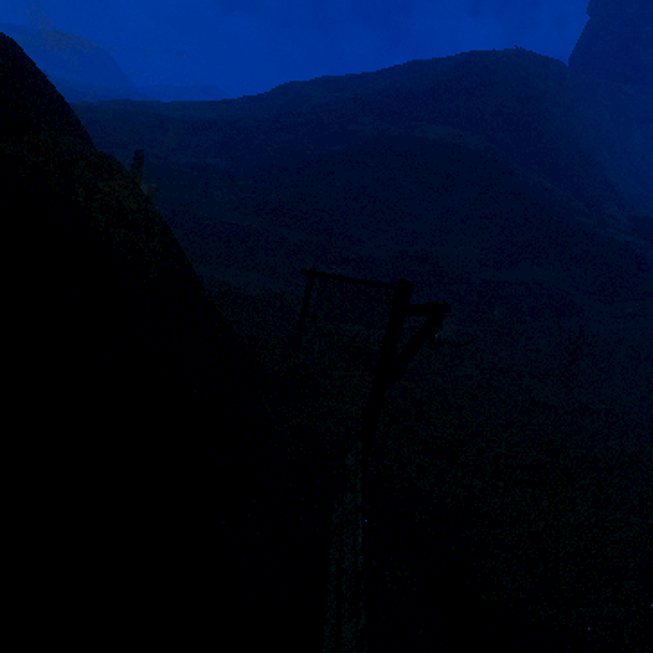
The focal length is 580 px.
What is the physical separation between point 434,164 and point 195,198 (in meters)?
16.2

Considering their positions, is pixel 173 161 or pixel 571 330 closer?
pixel 571 330

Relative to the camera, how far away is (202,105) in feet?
196

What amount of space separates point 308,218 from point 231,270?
10.2m

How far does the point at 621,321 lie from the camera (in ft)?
91.2

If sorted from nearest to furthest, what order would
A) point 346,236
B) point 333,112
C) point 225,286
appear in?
point 225,286 < point 346,236 < point 333,112

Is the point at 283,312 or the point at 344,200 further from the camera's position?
the point at 344,200

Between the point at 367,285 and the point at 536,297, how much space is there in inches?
663

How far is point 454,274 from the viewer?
3065 centimetres

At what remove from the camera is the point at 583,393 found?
18.3 metres

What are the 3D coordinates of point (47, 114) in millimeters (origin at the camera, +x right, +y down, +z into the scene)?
(-6497, -4960, 13354)

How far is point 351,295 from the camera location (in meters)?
15.6

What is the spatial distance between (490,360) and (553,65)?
55.5 meters

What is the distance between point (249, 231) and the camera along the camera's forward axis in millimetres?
32197

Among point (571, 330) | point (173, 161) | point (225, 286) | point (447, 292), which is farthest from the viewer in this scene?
point (173, 161)

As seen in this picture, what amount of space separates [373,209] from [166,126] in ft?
77.0

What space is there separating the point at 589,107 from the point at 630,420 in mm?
59927

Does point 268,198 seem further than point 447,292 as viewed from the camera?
Yes

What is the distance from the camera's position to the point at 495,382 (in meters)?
17.0

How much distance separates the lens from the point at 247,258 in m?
29.5

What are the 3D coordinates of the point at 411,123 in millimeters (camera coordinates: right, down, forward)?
(7254, -17457, 47954)

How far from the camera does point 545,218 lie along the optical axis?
35.5 m

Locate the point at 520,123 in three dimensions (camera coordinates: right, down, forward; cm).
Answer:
(1706, -1784, 4863)
